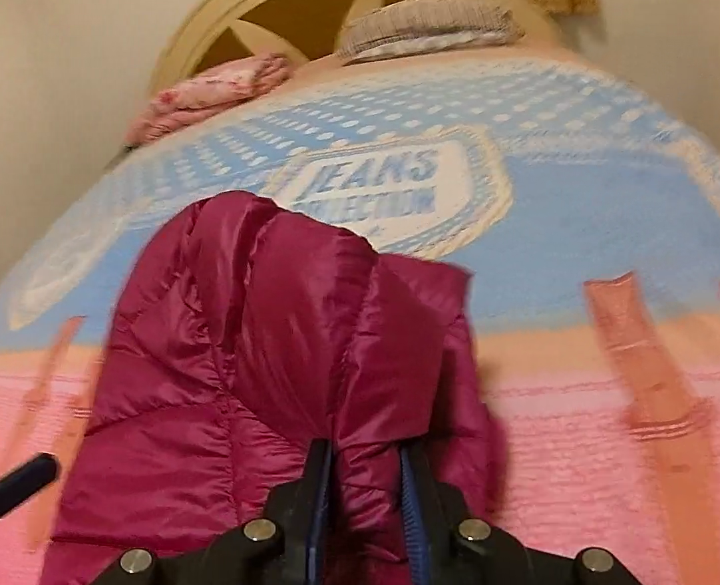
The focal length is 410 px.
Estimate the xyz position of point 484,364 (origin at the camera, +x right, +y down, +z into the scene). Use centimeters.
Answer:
(8.2, 4.6, 25.7)

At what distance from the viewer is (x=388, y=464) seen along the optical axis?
103mm

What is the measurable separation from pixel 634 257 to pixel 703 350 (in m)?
0.106

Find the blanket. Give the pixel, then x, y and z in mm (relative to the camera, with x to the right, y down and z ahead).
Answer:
[657,420], at (177, 69, 185)

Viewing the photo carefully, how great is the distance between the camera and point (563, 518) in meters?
0.164

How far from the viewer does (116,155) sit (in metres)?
1.891

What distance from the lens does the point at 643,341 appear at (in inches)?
9.02

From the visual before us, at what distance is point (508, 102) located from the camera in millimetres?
627

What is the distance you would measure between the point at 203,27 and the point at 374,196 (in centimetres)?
158.6

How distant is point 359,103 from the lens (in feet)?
2.608

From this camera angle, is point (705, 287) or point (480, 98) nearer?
point (705, 287)

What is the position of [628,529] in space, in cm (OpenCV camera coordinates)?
(13.7, 11.4, 14.7)

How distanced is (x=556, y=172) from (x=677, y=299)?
21.7cm

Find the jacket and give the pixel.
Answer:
[238, 367]

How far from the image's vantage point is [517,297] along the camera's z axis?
11.53 inches

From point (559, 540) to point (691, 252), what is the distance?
0.285 meters

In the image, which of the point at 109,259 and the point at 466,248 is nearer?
the point at 466,248

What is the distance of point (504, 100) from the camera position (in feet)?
2.109

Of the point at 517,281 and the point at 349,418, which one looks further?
the point at 517,281
